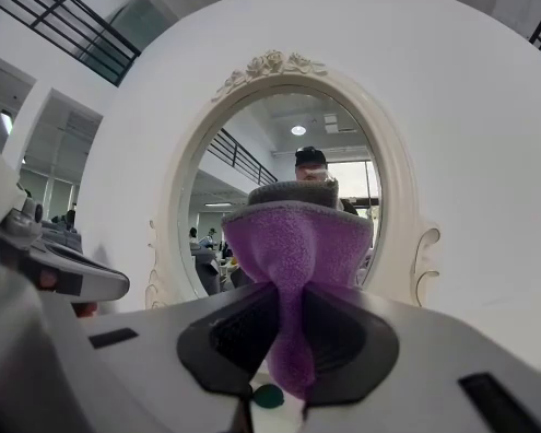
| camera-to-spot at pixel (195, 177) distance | 44.8 cm |
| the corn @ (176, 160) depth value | not found |
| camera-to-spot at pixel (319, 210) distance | 10.3 cm |
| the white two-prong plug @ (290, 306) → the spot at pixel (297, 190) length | white two-prong plug not visible |
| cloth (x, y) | (293, 253) |
